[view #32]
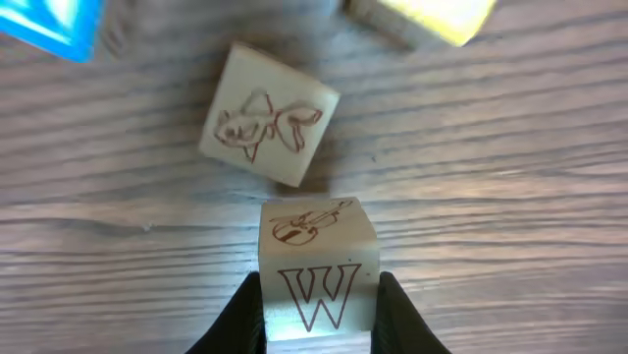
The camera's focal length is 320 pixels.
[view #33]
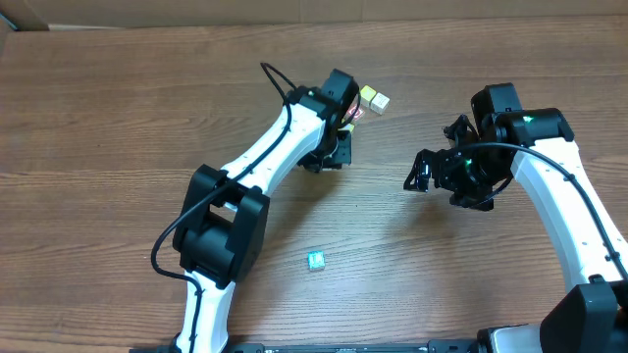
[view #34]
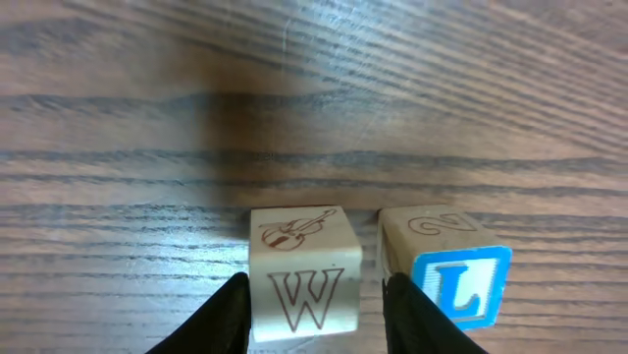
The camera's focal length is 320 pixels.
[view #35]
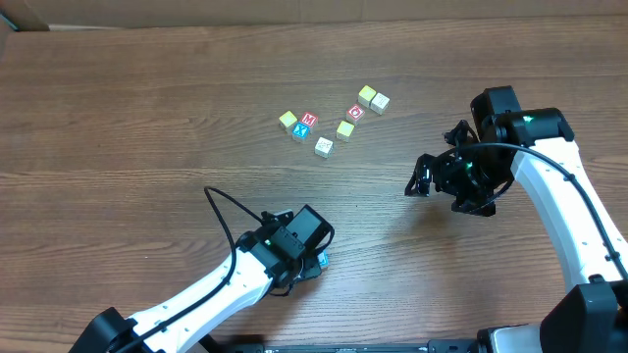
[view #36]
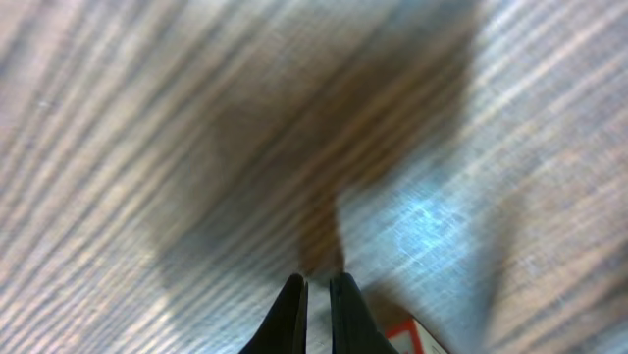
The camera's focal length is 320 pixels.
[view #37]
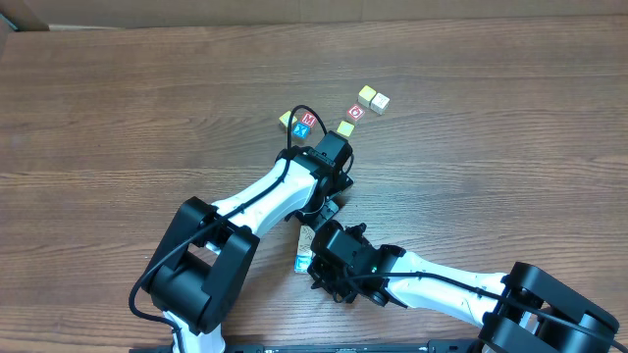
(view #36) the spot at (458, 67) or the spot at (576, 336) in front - The spot at (458, 67)
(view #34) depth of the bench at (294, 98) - 0.097 m
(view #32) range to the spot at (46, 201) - 0.119 m
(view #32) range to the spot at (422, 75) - 0.116 m
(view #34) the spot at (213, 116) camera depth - 0.095 m
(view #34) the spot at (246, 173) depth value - 0.102 m
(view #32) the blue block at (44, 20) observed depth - 0.072 m
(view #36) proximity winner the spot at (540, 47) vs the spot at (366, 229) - The spot at (540, 47)
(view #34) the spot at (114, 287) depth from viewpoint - 0.109 m
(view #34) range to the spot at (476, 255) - 0.086 m
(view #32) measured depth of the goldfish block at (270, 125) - 0.087 m
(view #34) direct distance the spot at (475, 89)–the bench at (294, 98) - 0.060 m
